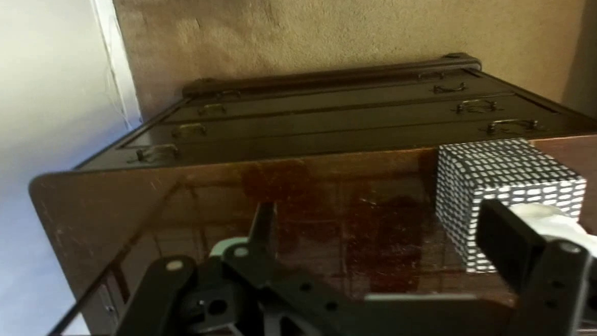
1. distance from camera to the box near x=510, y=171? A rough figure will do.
About 41 centimeters
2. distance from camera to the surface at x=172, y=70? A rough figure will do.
About 128 centimeters
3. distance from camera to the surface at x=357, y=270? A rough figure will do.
About 60 centimeters
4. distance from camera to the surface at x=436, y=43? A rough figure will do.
About 120 centimeters
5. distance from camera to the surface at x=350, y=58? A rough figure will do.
About 124 centimeters
